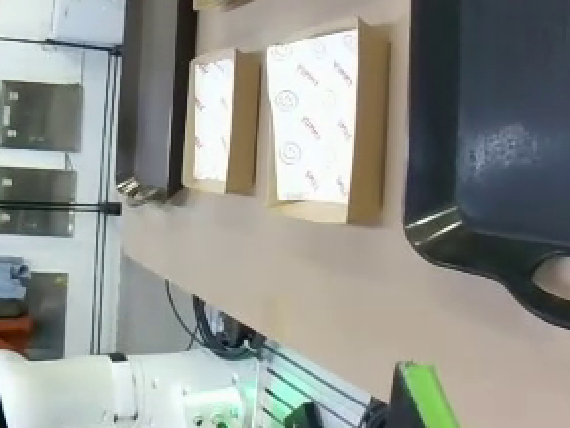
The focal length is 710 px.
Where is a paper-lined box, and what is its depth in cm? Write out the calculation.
Position in the image: (225, 85)
Edge pixels: (217, 193), (227, 52)
Size in pixels = √((227 − 217)² + (193 − 52)²) = 141 px
Real size ≈ 14.6 cm
Depth = focal length × real size ÷ size in pixels = 710 × 14.6 ÷ 141 = 73.5 cm
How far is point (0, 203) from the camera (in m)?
4.19
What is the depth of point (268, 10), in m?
0.67
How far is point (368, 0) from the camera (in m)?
0.51
